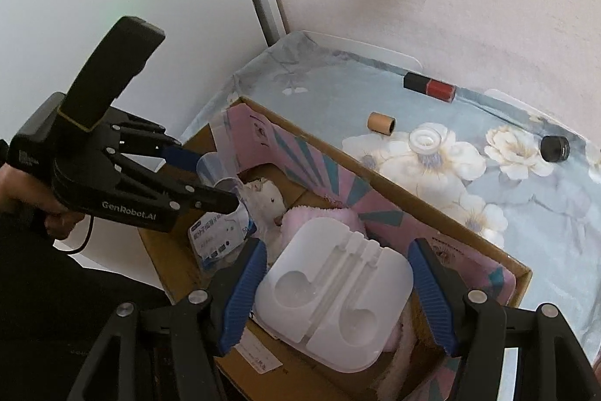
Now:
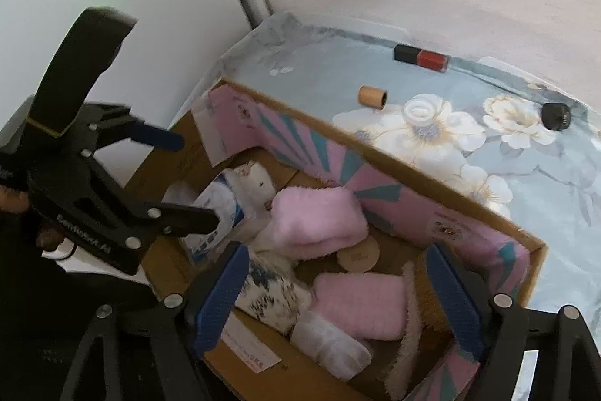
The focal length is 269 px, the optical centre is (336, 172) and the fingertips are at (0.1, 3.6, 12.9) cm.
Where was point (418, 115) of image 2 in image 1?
[424, 144]
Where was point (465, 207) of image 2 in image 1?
[460, 233]
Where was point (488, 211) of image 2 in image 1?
[480, 238]
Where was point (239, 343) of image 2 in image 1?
[245, 346]
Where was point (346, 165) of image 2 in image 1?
[353, 188]
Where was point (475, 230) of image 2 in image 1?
[468, 255]
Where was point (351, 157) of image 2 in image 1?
[358, 181]
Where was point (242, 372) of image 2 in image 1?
[247, 373]
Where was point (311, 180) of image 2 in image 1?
[318, 199]
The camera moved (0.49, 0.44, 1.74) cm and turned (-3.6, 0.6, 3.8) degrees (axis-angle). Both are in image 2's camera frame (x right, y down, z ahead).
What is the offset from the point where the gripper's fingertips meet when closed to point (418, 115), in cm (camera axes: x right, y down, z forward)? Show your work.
Match in image 1: (424, 144)
Lens distortion: small
Without the rotation = (424, 144) rotated by (3.6, -0.6, -3.8) degrees = (419, 121)
Shift in y = 121 − 115 = 6 px, too small to triangulate
Estimated depth ≈ 31.0 cm
Right of the camera ≈ 10.0 cm
Down from the camera ≈ -6.9 cm
Offset = (right, down, depth) − fingertips = (10.0, -6.9, 31.0) − (0.1, 3.6, 12.9) = (9.9, -10.5, 18.1) cm
Would the fingertips close on that exact spot? no
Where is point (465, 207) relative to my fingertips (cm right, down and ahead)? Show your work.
Match in image 1: (460, 233)
Lens distortion: too large to triangulate
Estimated depth ≈ 14.1 cm
Right of the camera ≈ 7.5 cm
Down from the camera ≈ 2.0 cm
Offset = (right, down, depth) − fingertips = (7.5, 2.0, 14.1) − (0.1, 3.6, 12.9) = (7.4, -1.6, 1.2) cm
Would the fingertips close on that exact spot? no
